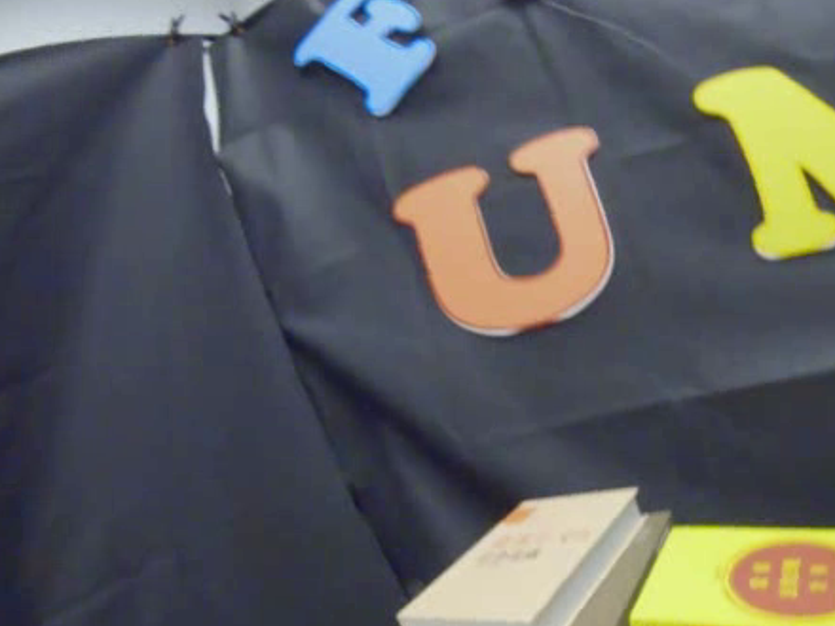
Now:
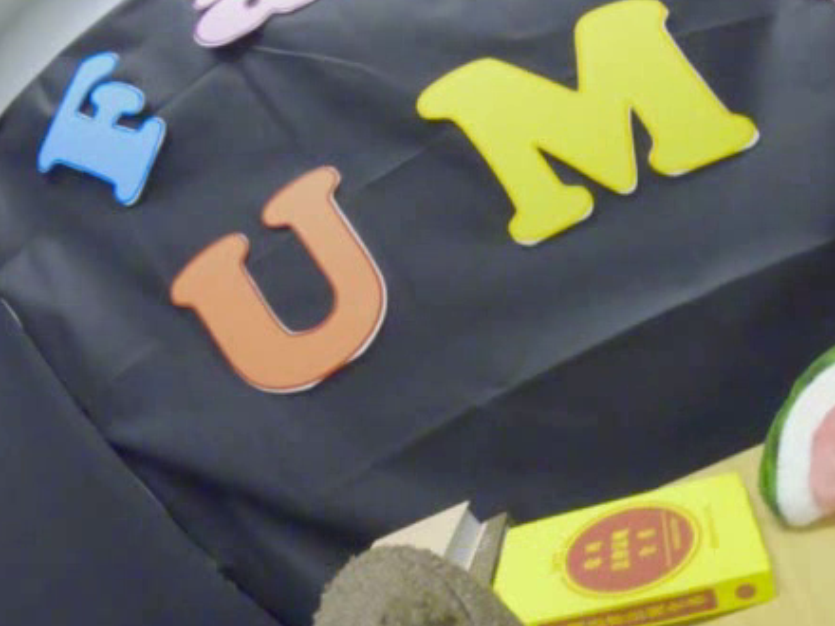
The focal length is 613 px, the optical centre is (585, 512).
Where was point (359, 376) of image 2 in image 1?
[559, 338]
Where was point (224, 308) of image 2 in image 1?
[444, 235]
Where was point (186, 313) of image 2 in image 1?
[403, 230]
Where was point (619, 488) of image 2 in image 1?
[793, 519]
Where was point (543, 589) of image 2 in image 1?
[702, 594]
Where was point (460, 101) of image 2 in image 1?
[736, 102]
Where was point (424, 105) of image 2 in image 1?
[700, 96]
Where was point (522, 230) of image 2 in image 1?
[766, 242]
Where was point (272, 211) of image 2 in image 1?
[521, 157]
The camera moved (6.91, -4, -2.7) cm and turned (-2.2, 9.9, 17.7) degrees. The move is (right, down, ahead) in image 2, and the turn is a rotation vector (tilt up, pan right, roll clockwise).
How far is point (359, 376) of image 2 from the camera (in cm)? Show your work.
Same point in image 1: (559, 338)
Lens distortion: too large to triangulate
Depth ≈ 82.0 cm
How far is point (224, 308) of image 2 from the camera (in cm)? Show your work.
Same point in image 1: (444, 235)
Lens distortion: too large to triangulate
Depth ≈ 75.5 cm
